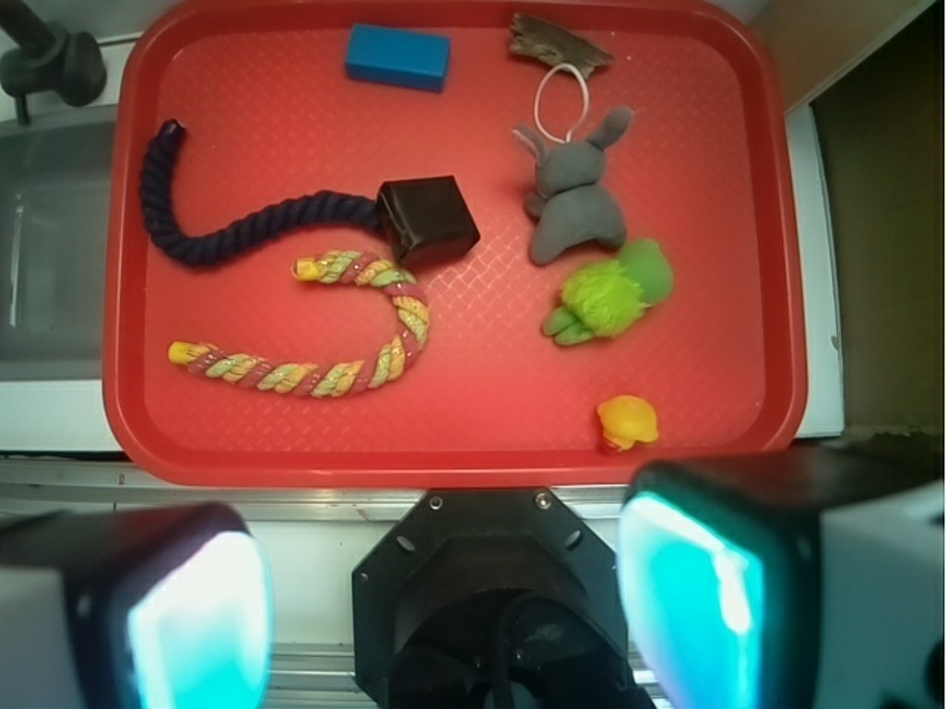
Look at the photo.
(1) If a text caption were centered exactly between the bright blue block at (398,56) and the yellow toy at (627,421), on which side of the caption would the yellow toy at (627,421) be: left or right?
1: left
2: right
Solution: 2
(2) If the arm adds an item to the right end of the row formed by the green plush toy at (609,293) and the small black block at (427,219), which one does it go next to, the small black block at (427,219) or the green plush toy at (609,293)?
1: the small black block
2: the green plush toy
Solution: 2
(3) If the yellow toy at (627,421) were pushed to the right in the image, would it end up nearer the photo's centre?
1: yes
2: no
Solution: 2
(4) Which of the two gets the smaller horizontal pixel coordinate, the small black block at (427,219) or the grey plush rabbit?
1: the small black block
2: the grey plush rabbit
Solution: 1
